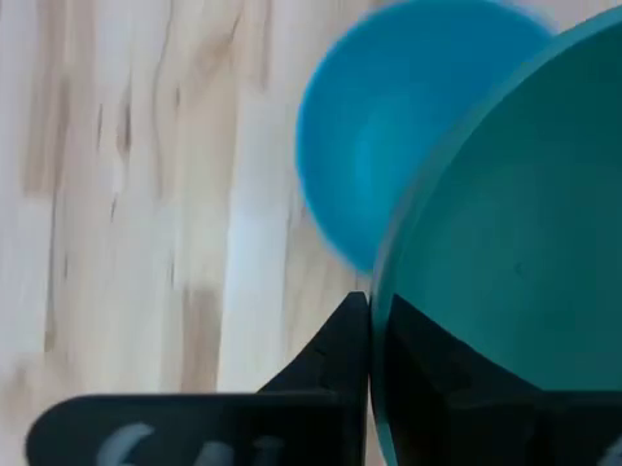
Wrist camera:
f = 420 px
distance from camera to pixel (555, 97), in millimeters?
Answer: 106 mm
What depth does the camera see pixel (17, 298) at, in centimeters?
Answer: 32.1 cm
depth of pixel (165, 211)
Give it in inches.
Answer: 12.5 in
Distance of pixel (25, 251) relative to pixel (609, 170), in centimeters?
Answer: 36.4 cm
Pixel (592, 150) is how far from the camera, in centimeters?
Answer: 11.6 cm
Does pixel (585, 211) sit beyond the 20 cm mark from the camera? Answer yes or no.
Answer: no
